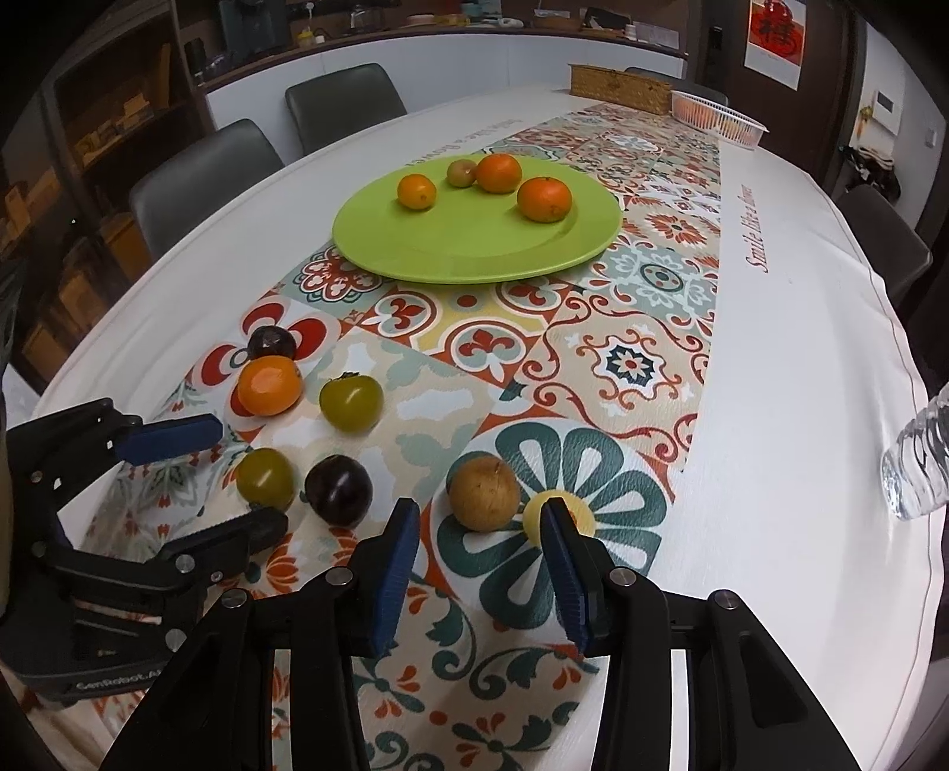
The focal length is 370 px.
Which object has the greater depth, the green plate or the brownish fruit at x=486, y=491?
The green plate.

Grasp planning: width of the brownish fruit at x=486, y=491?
1.0 inches.

